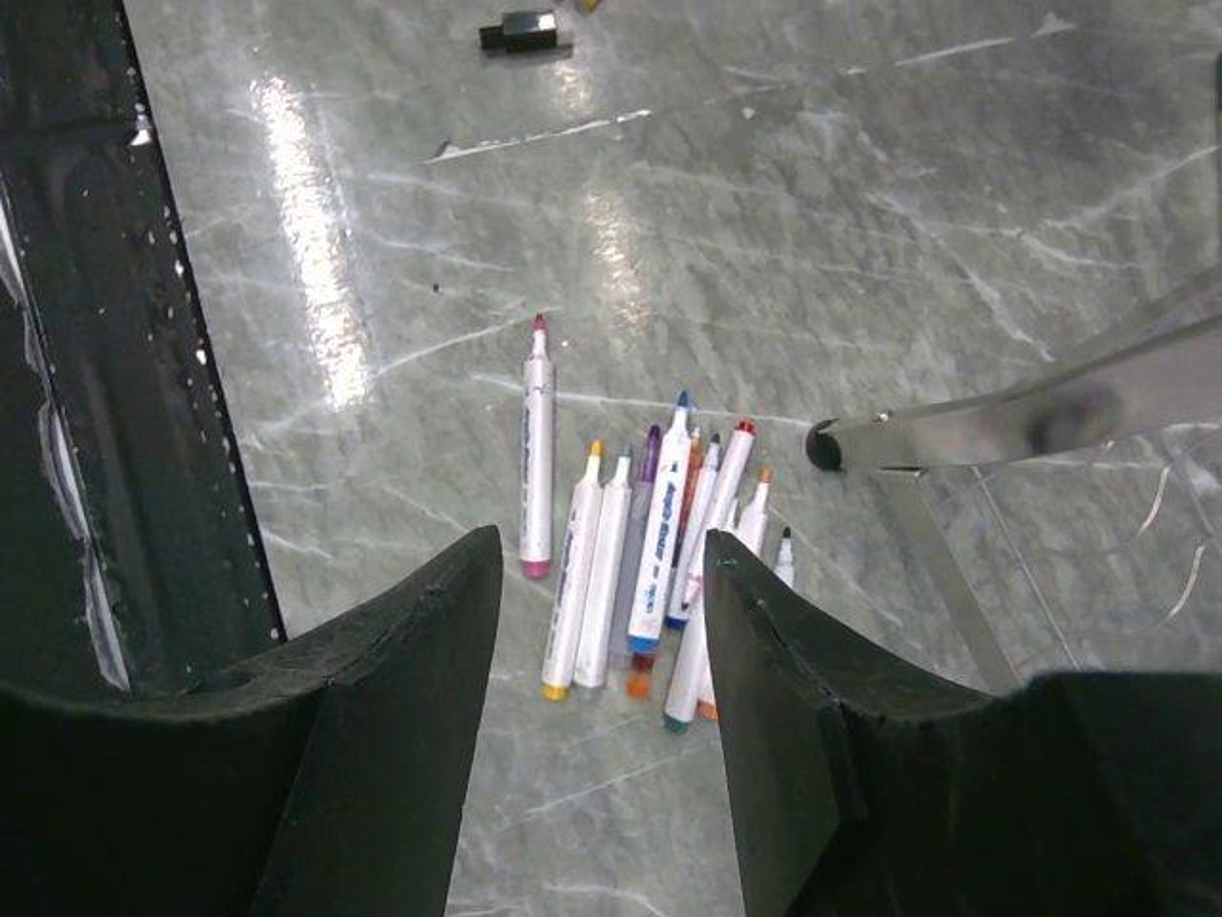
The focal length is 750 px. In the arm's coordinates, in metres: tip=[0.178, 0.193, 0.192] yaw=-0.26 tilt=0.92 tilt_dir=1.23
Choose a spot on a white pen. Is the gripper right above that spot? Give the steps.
White pen: at (587, 495)
Spot straight below the gripper: (574, 514)
Offset right in the picture: about 0.005 m
Offset up in the picture: about 0.008 m
Picture right, in the arm's axes = (cos(yaw), sin(yaw)) = (cos(-0.26), sin(-0.26)) = (0.966, -0.257)
Picture up, in the arm's axes = (-sin(yaw), cos(yaw)) = (0.257, 0.966)
Move = offset right * picture right + offset up * picture up = 0.005 * (0.966, -0.257) + 0.008 * (0.257, 0.966) = (0.007, 0.006) m
Goal = tip + move = (0.178, 0.193) + (0.007, 0.006) = (0.185, 0.199) m
Distance to move = sqrt(0.007^2 + 0.006^2) = 0.009 m
Lined up (within 0.02 m)? 0.009 < 0.02, so yes
